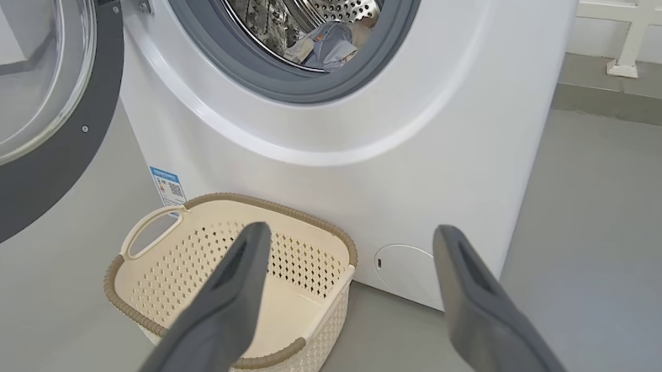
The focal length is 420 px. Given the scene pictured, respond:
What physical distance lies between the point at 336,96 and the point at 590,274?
467 mm

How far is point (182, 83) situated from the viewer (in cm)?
53.9

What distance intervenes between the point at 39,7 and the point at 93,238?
17.60 inches

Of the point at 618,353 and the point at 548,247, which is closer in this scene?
the point at 618,353

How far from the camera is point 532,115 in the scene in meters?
0.346

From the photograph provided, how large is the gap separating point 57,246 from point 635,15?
4.035 feet

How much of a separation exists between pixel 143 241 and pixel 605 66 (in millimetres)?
1086

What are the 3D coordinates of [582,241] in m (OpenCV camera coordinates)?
(0.402, 0.090, 0.653)

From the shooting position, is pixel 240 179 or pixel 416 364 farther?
pixel 240 179

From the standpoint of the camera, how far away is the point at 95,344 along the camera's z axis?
1.868 feet

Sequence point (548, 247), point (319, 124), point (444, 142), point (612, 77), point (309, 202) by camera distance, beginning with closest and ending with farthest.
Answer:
point (444, 142) → point (319, 124) → point (309, 202) → point (548, 247) → point (612, 77)

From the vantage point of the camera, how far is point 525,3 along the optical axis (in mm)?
299

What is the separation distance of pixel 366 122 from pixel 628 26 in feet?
2.649

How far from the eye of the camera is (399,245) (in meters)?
0.508

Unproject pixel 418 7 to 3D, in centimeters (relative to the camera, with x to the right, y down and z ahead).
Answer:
(7.7, -15.7, 35.6)

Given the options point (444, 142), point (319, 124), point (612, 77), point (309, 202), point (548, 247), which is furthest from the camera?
point (612, 77)

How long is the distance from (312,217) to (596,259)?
444 millimetres

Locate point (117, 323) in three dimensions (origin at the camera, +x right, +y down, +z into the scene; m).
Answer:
(-0.304, 0.196, 0.596)

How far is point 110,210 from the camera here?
797mm

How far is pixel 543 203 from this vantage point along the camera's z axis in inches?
28.53

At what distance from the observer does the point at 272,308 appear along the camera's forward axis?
600 millimetres

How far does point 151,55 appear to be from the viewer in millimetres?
526
